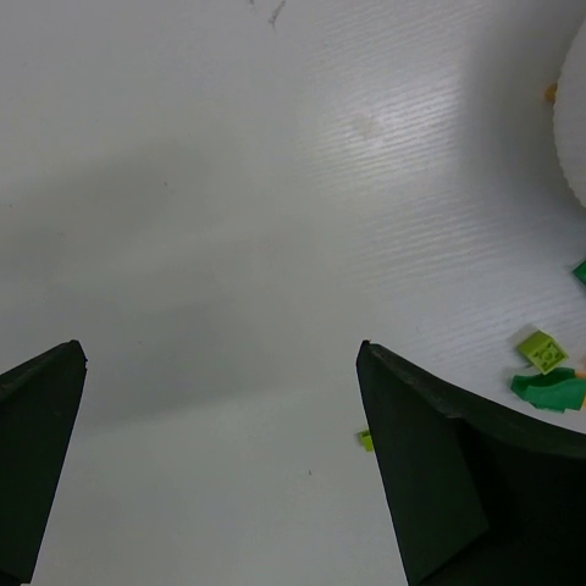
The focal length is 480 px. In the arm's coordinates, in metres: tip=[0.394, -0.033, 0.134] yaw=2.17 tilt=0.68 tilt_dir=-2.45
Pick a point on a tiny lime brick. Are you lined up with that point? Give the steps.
Tiny lime brick: pixel (541, 348)
Where the gripper would land if it went straight down: (244, 284)
Error right in the image ≈ 0.163 m
Error up in the image ≈ -0.035 m
Image right, in the arm's axes = (cos(yaw), sin(yaw)) = (cos(2.17), sin(2.17)) = (-0.564, 0.826)
Image up, in the arm's axes = (-sin(yaw), cos(yaw)) = (-0.826, -0.564)
Move = error right × image right + error up × image up = 0.163 × (-0.564, 0.826) + (-0.035) × (-0.826, -0.564) = (-0.063, 0.154) m
Target = tip + move = (0.394, -0.033) + (-0.063, 0.154) = (0.331, 0.121) m
Length of the move = √((-0.063)² + 0.154²) = 0.166 m
Lined up (within 0.02 m)? 0.166 ≥ 0.02, so no
